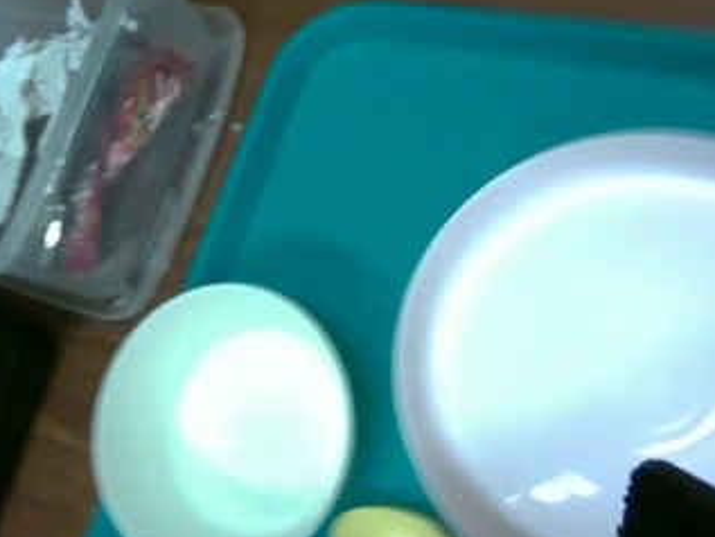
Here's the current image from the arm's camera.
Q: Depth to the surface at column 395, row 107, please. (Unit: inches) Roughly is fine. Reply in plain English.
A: The surface at column 395, row 107 sits 15 in from the camera.
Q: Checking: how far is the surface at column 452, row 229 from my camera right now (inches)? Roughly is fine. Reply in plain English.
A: Measured from the camera, the surface at column 452, row 229 is 12 in away.
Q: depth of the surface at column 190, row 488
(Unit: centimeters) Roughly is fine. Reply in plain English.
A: Seen from the camera, the surface at column 190, row 488 lies at a depth of 33 cm.
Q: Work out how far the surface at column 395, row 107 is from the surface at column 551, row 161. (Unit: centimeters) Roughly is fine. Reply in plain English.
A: The surface at column 395, row 107 and the surface at column 551, row 161 sit about 9 cm from each other.
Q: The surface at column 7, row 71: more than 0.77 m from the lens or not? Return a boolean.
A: False
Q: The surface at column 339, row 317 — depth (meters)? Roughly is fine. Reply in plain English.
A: Measured from the camera, the surface at column 339, row 317 is 0.35 m away.
